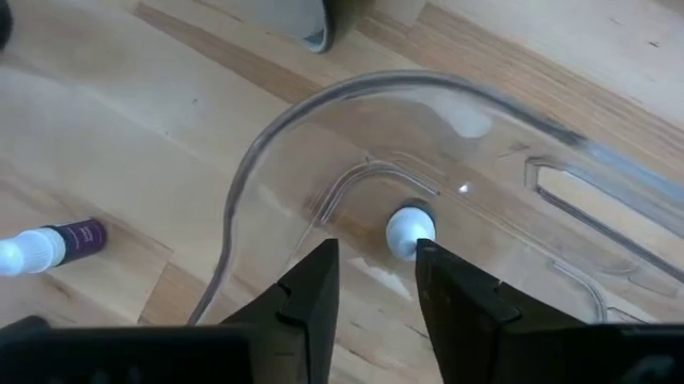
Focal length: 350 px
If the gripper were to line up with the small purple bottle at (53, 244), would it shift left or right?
left

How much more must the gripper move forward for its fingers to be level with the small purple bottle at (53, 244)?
1.3 inches

